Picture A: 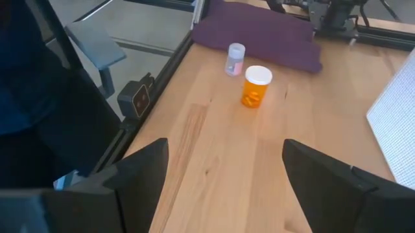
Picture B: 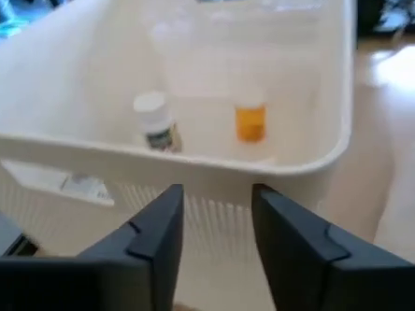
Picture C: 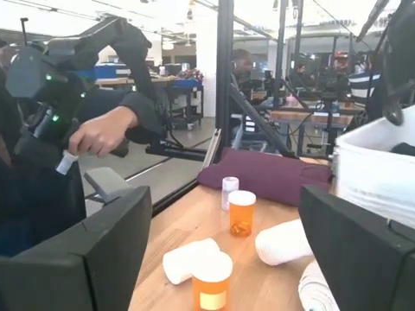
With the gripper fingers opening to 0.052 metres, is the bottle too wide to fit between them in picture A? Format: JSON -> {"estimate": false}
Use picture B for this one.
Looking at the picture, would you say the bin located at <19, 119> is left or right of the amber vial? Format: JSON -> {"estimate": "left"}
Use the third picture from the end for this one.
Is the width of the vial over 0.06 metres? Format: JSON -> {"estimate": false}
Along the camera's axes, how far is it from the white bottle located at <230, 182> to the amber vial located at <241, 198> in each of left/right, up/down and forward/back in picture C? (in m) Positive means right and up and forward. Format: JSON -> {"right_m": 0.01, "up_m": -0.02, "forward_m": -0.08}
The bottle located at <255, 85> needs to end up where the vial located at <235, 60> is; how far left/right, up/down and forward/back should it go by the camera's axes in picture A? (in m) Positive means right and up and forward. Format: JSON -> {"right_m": -0.02, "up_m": 0.06, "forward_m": 0.07}
